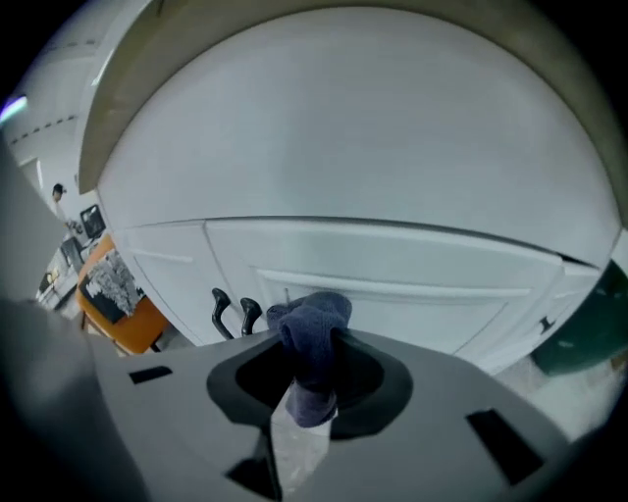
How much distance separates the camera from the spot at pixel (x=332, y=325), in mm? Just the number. 91
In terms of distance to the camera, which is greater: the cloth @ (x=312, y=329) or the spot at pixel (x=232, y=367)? cloth @ (x=312, y=329)
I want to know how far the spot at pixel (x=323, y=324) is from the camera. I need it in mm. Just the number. 89
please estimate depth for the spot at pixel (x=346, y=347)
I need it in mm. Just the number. 79
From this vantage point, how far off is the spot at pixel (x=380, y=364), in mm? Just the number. 58
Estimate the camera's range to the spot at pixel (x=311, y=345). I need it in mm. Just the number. 83
